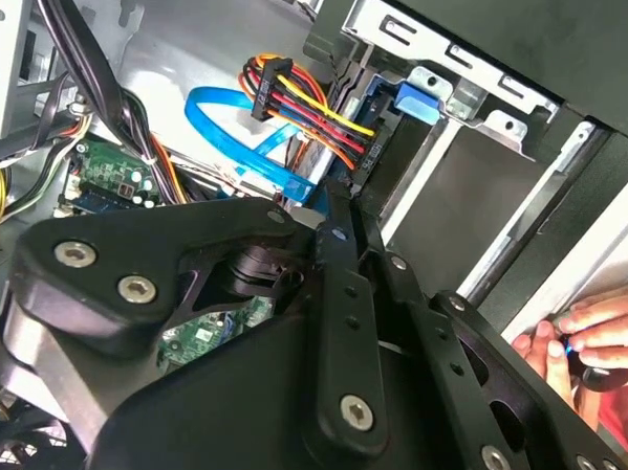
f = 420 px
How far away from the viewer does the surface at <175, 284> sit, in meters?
0.075 meters.
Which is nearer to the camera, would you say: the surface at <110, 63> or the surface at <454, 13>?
The surface at <454, 13>.
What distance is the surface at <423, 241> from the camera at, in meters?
0.284 meters.
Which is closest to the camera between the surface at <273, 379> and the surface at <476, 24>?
The surface at <273, 379>.
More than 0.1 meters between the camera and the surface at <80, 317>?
No.
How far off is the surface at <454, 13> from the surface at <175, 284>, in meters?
0.119 meters.
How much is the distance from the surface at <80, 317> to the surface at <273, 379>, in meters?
0.032 meters.
